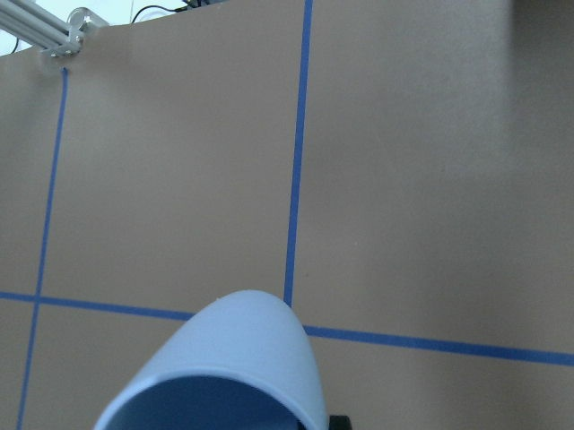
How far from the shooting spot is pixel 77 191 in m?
0.580

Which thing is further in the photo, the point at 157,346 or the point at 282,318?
the point at 157,346

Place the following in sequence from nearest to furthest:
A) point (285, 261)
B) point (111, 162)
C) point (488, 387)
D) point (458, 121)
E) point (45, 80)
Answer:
point (488, 387) < point (458, 121) < point (285, 261) < point (111, 162) < point (45, 80)

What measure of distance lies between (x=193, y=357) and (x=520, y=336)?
13.57 inches

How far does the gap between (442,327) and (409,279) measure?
0.173 feet

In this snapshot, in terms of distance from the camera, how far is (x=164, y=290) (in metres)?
0.504

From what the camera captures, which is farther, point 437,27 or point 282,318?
point 437,27

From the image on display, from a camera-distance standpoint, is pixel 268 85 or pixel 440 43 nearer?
pixel 440 43

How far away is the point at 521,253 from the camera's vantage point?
0.378 m

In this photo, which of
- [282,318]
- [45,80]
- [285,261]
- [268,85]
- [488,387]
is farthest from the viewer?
[45,80]

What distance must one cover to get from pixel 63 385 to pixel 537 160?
609mm

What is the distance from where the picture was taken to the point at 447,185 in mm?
408

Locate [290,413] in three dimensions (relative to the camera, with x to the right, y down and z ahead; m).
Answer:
(0.001, 0.085, 0.176)

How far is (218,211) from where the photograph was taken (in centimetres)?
49.5

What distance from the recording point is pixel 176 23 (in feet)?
1.848

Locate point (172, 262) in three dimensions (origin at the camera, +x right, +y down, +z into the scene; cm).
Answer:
(-14.0, 5.9, 50.7)

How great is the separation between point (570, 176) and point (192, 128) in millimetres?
414

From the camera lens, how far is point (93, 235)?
0.557 m

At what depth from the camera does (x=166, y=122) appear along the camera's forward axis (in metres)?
0.543

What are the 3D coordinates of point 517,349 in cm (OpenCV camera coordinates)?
(20.5, 12.1, 36.7)

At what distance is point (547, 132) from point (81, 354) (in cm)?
58.9

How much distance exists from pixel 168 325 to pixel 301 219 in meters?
0.207

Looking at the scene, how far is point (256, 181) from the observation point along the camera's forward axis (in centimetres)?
48.4
